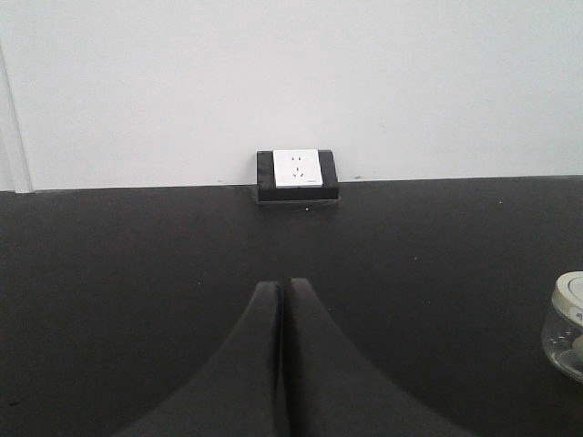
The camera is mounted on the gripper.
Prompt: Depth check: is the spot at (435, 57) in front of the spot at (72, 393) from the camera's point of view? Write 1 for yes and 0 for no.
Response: 0

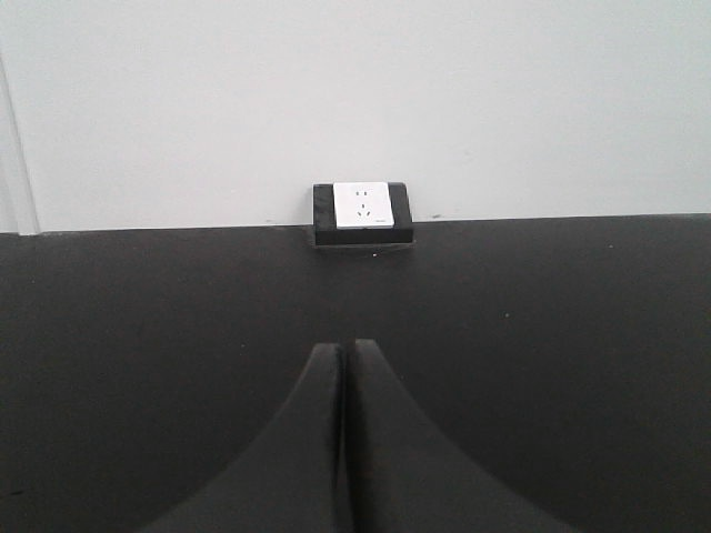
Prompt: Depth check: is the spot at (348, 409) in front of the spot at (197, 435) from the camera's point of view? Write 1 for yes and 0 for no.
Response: 1

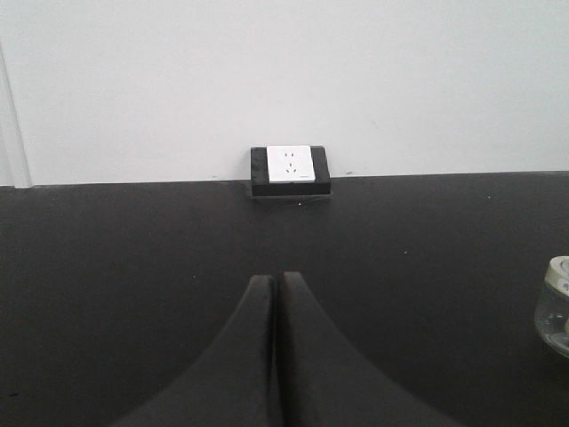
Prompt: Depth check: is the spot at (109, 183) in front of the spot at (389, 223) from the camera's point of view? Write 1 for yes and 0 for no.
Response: 0

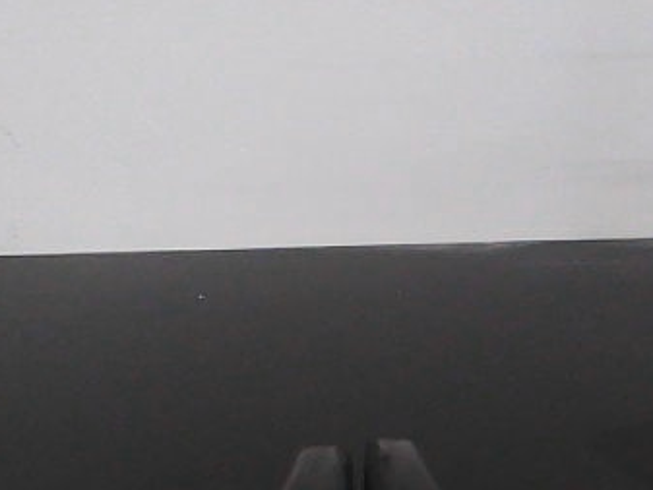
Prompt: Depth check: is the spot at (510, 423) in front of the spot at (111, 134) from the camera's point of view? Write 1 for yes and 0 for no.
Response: 1

